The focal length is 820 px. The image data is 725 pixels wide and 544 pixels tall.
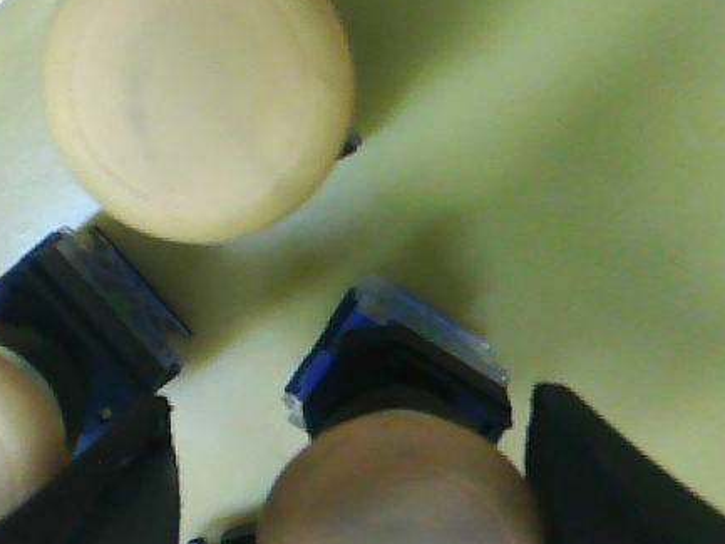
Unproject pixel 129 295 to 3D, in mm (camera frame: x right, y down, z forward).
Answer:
(-46, 5, 165)

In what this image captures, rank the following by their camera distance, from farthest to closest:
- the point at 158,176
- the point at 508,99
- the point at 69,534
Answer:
1. the point at 508,99
2. the point at 158,176
3. the point at 69,534

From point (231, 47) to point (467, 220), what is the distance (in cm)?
9.2

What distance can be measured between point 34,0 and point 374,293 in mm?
93

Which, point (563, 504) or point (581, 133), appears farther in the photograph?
point (581, 133)

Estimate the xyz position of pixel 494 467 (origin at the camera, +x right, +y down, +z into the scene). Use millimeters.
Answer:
(16, 24, 105)

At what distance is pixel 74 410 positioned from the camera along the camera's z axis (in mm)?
132

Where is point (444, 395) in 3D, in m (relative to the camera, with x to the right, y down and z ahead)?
(0.014, 0.022, 0.147)

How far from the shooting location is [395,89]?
0.569 ft

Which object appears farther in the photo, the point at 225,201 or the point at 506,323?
the point at 506,323

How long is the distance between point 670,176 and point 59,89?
12.9 centimetres

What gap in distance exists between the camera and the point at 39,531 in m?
0.079

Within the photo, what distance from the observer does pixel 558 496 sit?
10.3 centimetres

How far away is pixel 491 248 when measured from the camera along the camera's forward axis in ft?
0.591

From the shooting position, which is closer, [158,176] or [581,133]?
[158,176]

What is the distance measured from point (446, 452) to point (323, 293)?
0.273 ft

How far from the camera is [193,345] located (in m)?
0.184

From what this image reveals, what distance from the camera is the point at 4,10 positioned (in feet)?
0.554

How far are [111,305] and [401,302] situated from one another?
5.7 cm

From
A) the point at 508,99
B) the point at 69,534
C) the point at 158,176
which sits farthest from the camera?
the point at 508,99

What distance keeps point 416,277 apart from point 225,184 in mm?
87

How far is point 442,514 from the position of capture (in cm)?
10.1

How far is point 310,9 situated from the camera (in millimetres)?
98
